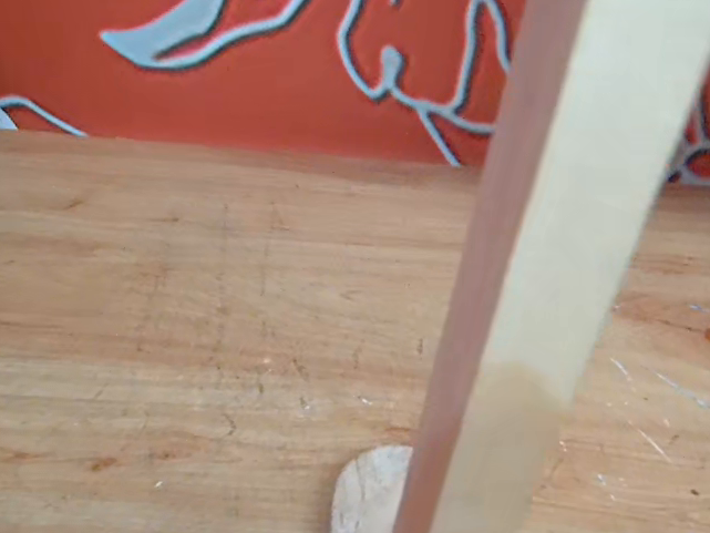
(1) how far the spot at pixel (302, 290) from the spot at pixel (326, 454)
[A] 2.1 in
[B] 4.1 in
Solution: B
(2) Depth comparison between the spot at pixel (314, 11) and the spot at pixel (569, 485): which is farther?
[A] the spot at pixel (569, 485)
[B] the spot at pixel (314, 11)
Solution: B
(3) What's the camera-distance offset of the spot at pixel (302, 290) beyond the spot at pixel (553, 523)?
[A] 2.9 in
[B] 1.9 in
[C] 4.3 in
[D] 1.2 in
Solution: C
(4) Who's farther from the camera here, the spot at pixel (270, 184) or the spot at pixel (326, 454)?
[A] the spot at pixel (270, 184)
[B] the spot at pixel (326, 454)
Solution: A
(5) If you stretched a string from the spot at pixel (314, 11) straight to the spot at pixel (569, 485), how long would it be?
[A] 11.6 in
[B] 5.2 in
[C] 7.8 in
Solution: A
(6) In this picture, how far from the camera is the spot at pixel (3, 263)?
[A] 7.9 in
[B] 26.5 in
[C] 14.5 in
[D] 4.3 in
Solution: C
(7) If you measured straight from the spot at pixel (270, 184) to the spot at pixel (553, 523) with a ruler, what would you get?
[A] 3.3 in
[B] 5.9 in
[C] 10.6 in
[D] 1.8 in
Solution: C
